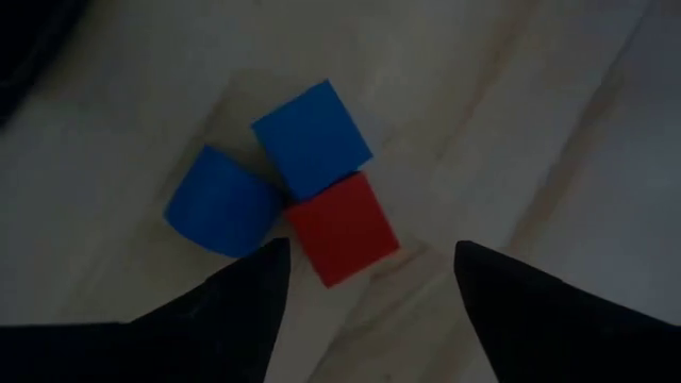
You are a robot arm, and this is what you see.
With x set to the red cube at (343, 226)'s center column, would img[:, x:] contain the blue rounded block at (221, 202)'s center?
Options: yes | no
no
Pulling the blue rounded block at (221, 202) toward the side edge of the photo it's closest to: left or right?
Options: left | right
left
